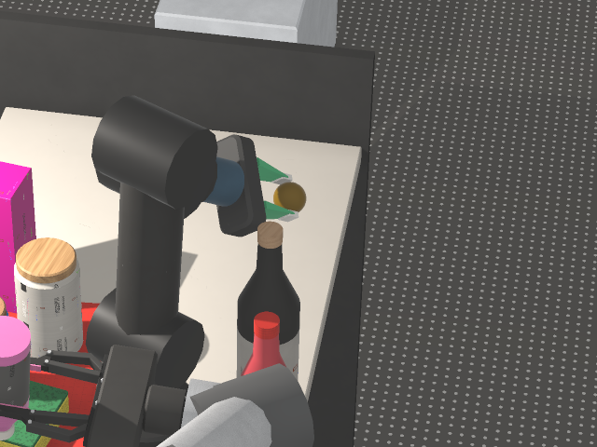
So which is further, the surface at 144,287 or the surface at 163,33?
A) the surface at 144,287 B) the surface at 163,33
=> B)
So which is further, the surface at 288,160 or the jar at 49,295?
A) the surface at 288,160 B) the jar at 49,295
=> A)
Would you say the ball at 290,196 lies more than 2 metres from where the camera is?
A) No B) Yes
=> B)
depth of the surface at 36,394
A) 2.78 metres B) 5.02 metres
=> A)
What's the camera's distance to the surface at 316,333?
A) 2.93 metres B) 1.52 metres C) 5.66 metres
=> A)
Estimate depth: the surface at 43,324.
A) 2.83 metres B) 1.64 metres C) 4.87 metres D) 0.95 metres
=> A)
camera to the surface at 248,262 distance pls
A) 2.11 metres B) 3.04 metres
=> B)
